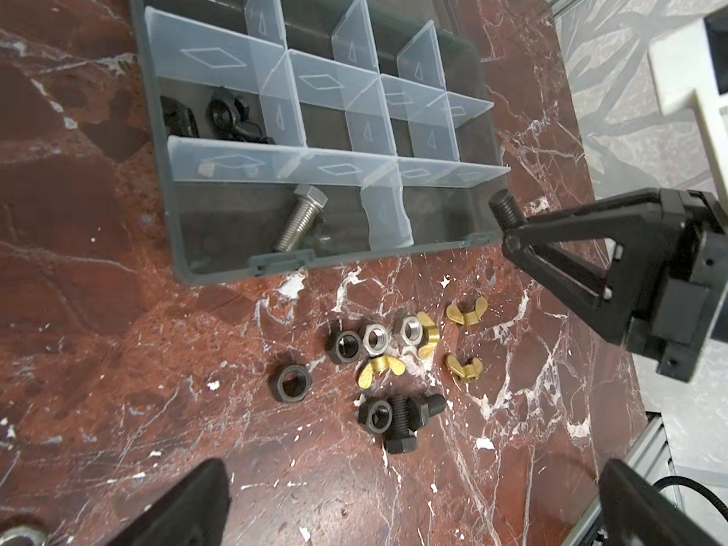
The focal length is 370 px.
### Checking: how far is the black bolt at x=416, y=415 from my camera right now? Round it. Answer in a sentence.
I'd say 30cm.

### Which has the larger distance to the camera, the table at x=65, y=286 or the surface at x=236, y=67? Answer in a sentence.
That would be the surface at x=236, y=67.

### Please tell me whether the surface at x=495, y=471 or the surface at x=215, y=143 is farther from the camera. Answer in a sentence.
The surface at x=495, y=471 is the more distant one.

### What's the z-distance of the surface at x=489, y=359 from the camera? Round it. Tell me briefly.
Approximately 38cm.

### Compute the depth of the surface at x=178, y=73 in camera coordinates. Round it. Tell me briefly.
25cm or so.

